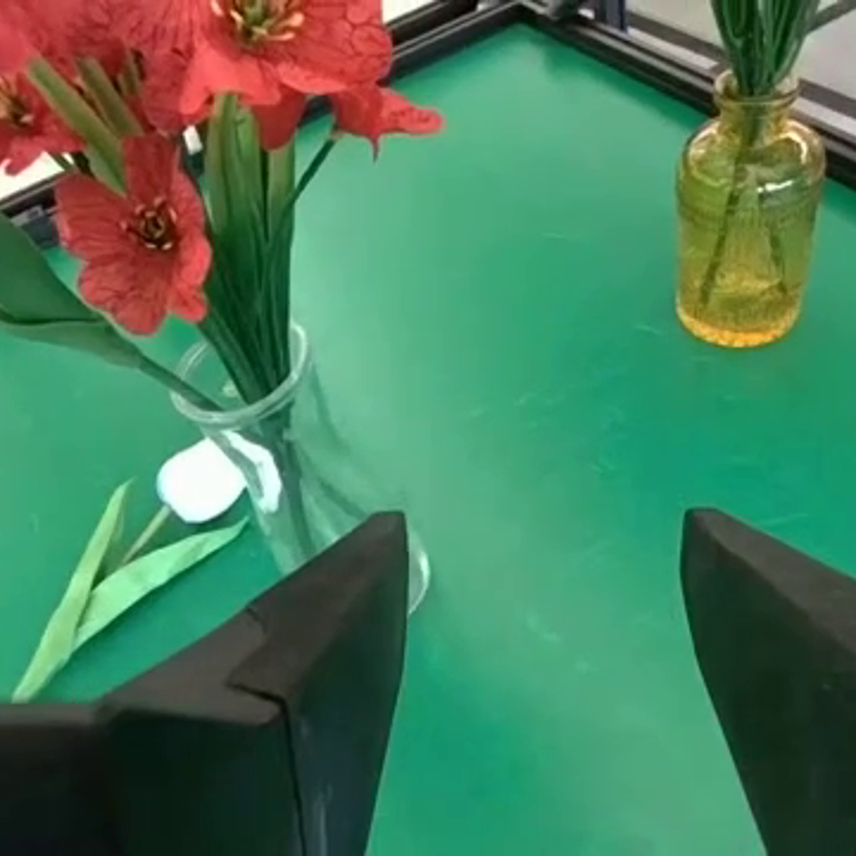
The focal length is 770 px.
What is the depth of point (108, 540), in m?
0.365
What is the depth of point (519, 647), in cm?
32.0
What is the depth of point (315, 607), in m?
0.075
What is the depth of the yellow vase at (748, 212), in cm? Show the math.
True span ≈ 6.0 cm
Edge pixels: (679, 205), (814, 220)
Apparent span = √((814 - 679)² + (220 - 205)²) = 136 px
Depth = focal length × true span / apparent span = 770 × 6.0 / 136 = 34.0 cm
